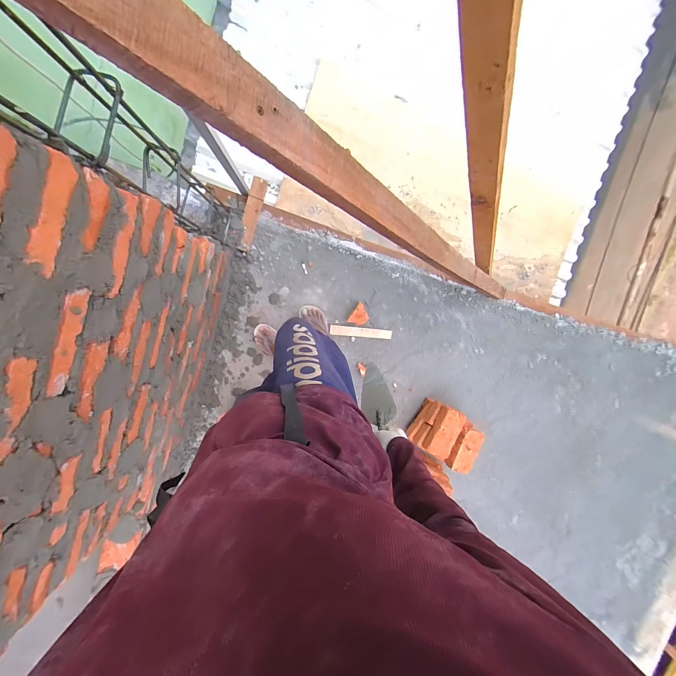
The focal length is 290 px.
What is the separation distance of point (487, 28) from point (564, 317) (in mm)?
1408

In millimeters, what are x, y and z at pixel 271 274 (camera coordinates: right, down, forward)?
(-281, -270, 1213)

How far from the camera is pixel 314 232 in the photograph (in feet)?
3.946

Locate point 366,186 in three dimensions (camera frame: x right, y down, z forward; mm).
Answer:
(42, -223, 423)

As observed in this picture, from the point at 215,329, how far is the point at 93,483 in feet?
2.179

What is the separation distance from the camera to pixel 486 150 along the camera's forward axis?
476 millimetres

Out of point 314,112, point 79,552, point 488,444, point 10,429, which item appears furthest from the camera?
point 314,112

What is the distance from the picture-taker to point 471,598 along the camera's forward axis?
17.0 centimetres

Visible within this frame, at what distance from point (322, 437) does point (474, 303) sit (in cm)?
117.5

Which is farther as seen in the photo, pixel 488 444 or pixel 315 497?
pixel 488 444

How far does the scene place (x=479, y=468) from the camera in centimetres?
152.9

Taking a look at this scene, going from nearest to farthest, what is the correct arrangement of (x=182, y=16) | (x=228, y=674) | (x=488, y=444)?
(x=228, y=674)
(x=182, y=16)
(x=488, y=444)

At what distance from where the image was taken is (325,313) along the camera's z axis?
1254mm

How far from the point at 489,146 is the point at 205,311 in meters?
0.933

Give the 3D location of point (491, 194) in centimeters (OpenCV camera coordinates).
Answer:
(32.3, -30.1, 60.3)

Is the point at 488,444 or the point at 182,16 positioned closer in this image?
the point at 182,16

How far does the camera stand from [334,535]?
0.196 meters

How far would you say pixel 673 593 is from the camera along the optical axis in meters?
1.684

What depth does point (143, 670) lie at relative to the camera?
0.143 meters

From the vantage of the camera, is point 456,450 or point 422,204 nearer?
point 456,450

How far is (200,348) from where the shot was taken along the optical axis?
3.598 feet

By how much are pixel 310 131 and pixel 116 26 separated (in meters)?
0.181

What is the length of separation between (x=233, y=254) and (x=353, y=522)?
1.137 meters
